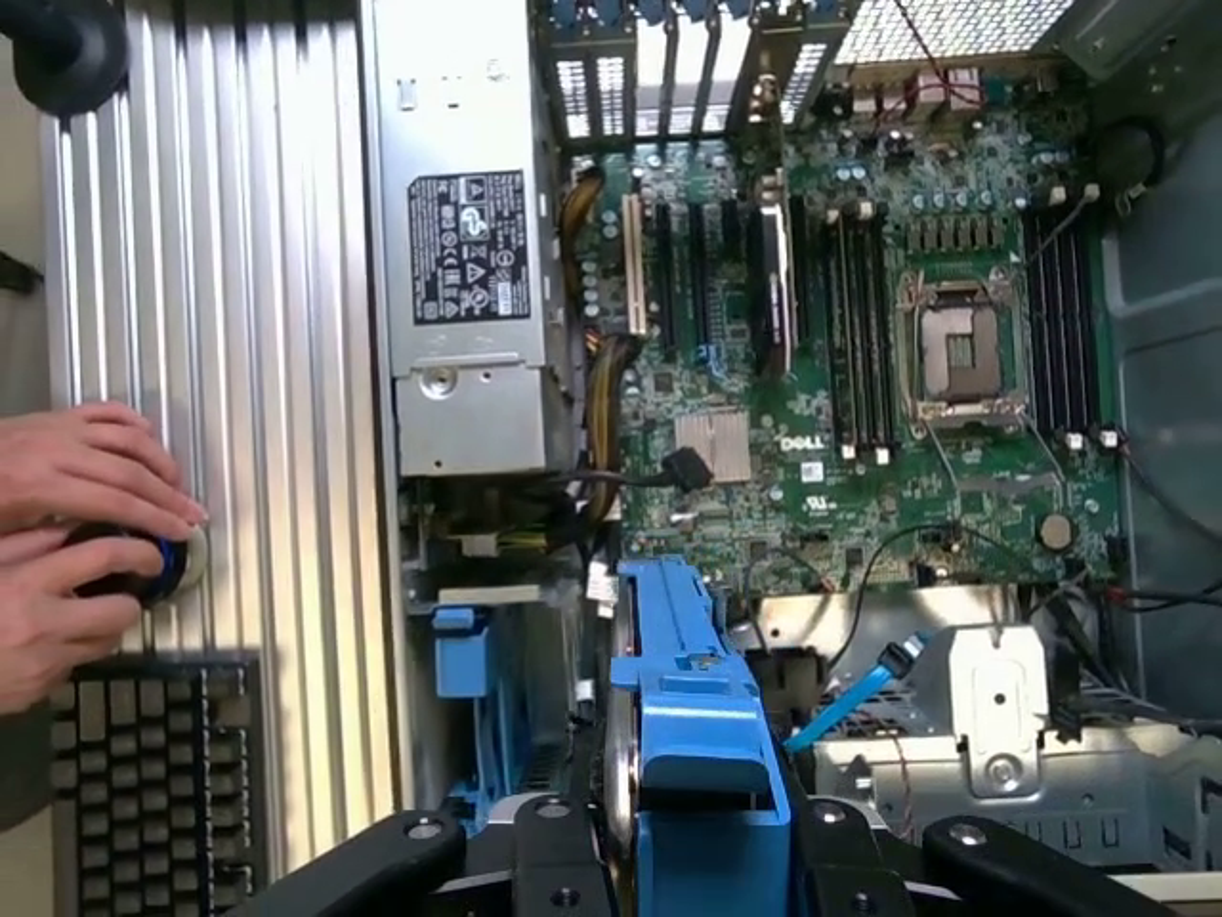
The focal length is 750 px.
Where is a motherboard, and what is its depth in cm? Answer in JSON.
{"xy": [927, 386], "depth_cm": 46.0}
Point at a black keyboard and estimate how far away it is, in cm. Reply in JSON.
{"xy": [155, 740], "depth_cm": 45.9}
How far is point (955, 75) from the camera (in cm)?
43.3
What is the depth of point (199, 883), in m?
0.456
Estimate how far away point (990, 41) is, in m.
0.409
